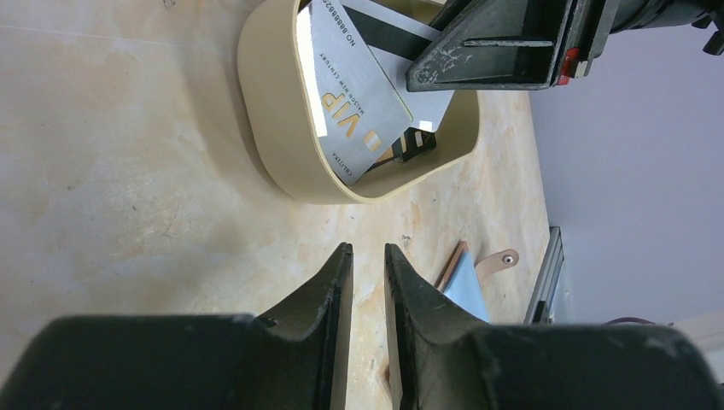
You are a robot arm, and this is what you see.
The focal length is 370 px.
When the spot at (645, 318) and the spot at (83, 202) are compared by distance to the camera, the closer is the spot at (83, 202).
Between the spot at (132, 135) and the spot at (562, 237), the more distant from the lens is the spot at (562, 237).
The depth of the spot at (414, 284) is 10.0 cm.
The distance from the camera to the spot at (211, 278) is 14.9 cm.
